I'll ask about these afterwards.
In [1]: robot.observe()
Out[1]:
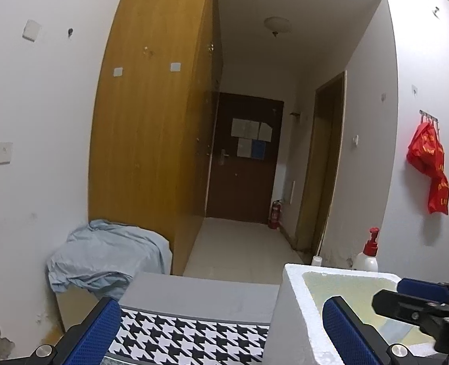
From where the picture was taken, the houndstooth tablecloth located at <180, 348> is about 0.30 m away.
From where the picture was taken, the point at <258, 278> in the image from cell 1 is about 2.09 m away.
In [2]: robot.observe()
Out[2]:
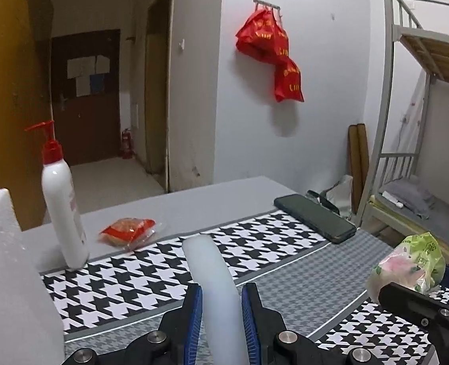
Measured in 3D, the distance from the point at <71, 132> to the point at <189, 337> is 3.83 m.
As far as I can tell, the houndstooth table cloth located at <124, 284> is 0.26 m from the camera.
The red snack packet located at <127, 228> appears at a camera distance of 0.34 m.
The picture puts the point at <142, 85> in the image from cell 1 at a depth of 1.31 m.
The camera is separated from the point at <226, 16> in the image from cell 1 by 2.21 m.
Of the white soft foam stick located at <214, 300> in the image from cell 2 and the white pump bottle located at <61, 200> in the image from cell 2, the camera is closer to the white soft foam stick.
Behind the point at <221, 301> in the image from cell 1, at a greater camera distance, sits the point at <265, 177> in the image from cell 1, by 3.47 m.
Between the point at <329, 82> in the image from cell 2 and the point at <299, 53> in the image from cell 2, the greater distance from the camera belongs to the point at <329, 82> in the image from cell 2.
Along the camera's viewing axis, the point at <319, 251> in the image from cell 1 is 2.15 m out.
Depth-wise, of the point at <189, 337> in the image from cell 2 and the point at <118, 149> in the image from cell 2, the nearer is the point at <189, 337> in the image from cell 2.
